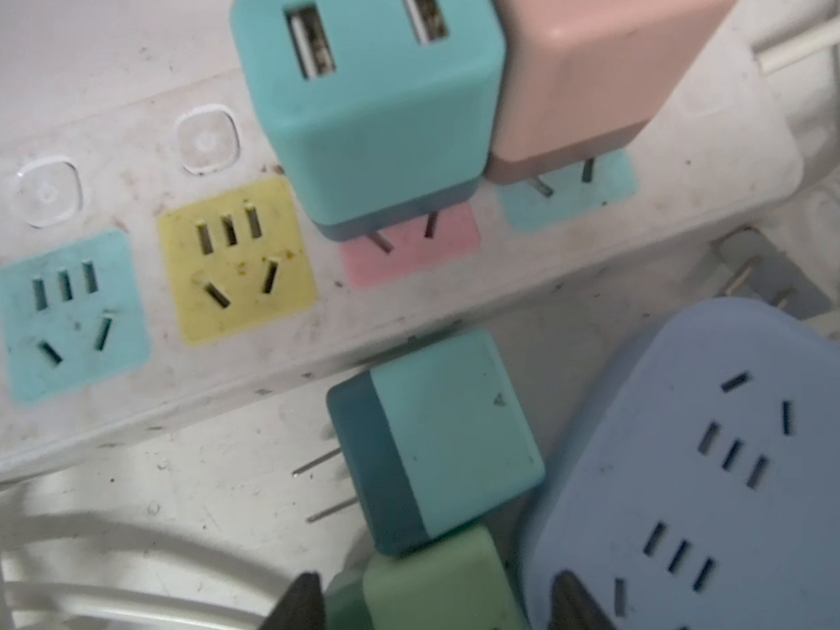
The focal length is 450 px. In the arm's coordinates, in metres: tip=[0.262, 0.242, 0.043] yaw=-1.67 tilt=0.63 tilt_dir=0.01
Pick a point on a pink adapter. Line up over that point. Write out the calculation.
Pink adapter: pixel (610, 13)
Spot straight below the gripper: (435, 577)
Offset right in the picture ≈ 0.030 m
Offset up in the picture ≈ 0.091 m
Picture right, in the arm's axes = (cos(yaw), sin(yaw)) = (cos(-1.67), sin(-1.67)) = (-0.099, -0.995)
Picture up, in the arm's axes = (-sin(yaw), cos(yaw)) = (0.995, -0.099)
Move = offset right * picture right + offset up * picture up = 0.030 * (-0.099, -0.995) + 0.091 * (0.995, -0.099) = (0.088, -0.039) m
Goal = tip + move = (0.262, 0.242) + (0.088, -0.039) = (0.350, 0.203) m
Distance to move = sqrt(0.088^2 + (-0.039)^2) = 0.096 m
Lined up already (within 0.02 m)? 0.096 >= 0.02, so no
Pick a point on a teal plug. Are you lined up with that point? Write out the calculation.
Teal plug: pixel (369, 41)
Spot straight below the gripper: (435, 577)
Offset right in the picture ≈ -0.007 m
Offset up in the picture ≈ 0.089 m
Picture right, in the arm's axes = (cos(yaw), sin(yaw)) = (cos(-1.67), sin(-1.67)) = (-0.099, -0.995)
Picture up, in the arm's axes = (-sin(yaw), cos(yaw)) = (0.995, -0.099)
Move = offset right * picture right + offset up * picture up = -0.007 * (-0.099, -0.995) + 0.089 * (0.995, -0.099) = (0.089, -0.002) m
Goal = tip + move = (0.262, 0.242) + (0.089, -0.002) = (0.351, 0.240) m
Distance to move = sqrt(0.089^2 + (-0.002)^2) = 0.089 m
Lined up (within 0.02 m)? 0.089 >= 0.02, so no
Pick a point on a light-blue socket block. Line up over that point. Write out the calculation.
Light-blue socket block: pixel (71, 314)
Spot straight below the gripper: (435, 577)
Offset right in the picture ≈ -0.089 m
Offset up in the picture ≈ 0.058 m
Picture right, in the arm's axes = (cos(yaw), sin(yaw)) = (cos(-1.67), sin(-1.67)) = (-0.099, -0.995)
Picture up, in the arm's axes = (-sin(yaw), cos(yaw)) = (0.995, -0.099)
Move = offset right * picture right + offset up * picture up = -0.089 * (-0.099, -0.995) + 0.058 * (0.995, -0.099) = (0.067, 0.083) m
Goal = tip + move = (0.262, 0.242) + (0.067, 0.083) = (0.329, 0.325) m
Distance to move = sqrt(0.067^2 + 0.083^2) = 0.107 m
Lined up already (within 0.02 m)? 0.107 >= 0.02, so no
